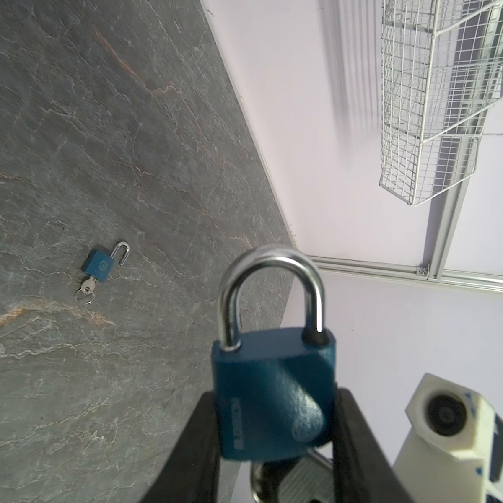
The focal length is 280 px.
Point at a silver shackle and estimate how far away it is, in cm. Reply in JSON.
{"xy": [271, 255], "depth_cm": 7.6}
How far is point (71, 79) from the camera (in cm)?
26.5
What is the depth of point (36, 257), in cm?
25.1
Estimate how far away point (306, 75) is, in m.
0.491
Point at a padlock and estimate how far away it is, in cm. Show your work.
Pixel: (274, 367)
Opposite edges: (273, 245), (273, 460)
Size in the image = 460 - 245 = 215 px
True size ~ 6.1 cm
Depth = focal length * true size / size in the image = 280 * 6.1 / 215 = 7.9 cm
